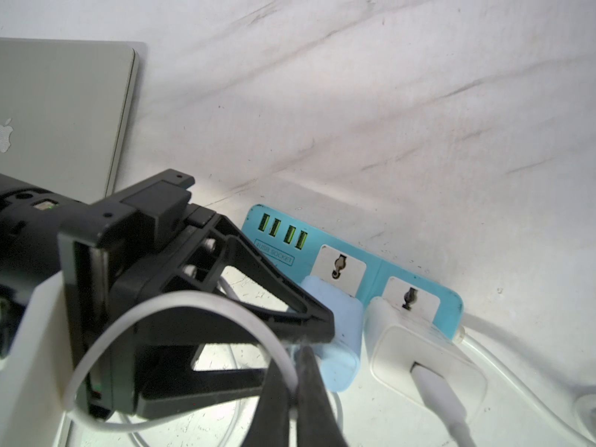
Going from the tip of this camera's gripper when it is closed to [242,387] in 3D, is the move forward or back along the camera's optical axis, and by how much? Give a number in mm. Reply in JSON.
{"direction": "forward", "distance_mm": 22}

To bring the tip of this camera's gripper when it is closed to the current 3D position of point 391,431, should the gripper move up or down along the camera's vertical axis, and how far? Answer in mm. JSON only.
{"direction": "down", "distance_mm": 96}

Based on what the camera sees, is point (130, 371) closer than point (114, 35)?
Yes

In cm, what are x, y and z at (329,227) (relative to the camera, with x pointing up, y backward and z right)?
(-0.3, -21.1, 2.5)

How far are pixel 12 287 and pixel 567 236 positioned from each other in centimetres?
31.3

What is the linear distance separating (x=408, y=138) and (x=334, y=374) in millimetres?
171

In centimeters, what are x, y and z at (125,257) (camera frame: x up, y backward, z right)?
(-1.2, -9.1, -6.4)

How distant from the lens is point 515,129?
19.1cm

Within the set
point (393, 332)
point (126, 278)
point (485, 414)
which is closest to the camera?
point (126, 278)

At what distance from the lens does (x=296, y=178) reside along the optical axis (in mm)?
219

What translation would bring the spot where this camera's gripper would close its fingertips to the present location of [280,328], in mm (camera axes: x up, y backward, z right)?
(8, -11, -5)

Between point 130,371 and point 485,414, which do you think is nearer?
point 130,371

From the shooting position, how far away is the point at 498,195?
0.19 metres

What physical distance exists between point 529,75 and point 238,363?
0.31m

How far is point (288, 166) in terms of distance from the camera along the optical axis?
0.22 meters

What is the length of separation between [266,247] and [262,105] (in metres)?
0.13

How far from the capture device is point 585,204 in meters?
0.18

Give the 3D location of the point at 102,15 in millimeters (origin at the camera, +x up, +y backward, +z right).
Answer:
(218, -271, -221)

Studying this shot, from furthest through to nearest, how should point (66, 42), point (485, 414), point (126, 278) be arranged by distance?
point (66, 42), point (485, 414), point (126, 278)

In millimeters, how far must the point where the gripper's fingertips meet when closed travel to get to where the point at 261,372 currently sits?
38

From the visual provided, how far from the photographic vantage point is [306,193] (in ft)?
0.71

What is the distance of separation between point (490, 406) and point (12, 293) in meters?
0.28

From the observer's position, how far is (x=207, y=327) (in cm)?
9.6

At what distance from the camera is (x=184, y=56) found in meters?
0.25

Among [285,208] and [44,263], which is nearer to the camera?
[44,263]

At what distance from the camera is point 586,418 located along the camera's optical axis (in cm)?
17.3
